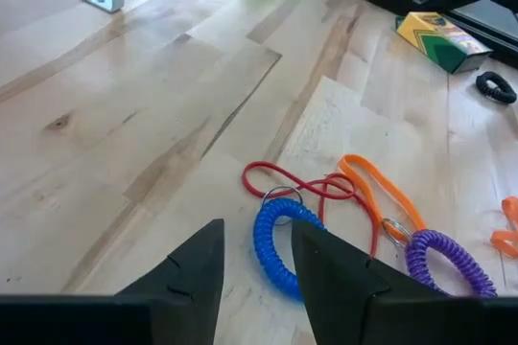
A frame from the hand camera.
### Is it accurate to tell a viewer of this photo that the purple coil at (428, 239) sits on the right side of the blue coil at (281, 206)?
yes

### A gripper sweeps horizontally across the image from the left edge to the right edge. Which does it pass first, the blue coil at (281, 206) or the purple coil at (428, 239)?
the blue coil

